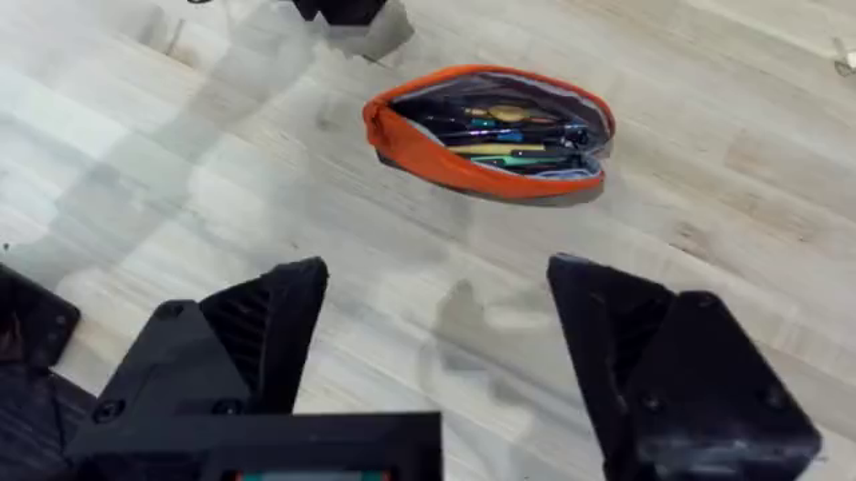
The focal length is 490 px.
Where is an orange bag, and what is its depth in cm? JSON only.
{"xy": [405, 142], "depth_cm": 42.8}
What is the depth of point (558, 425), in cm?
46.5
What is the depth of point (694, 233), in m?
0.466
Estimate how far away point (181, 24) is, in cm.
54.3
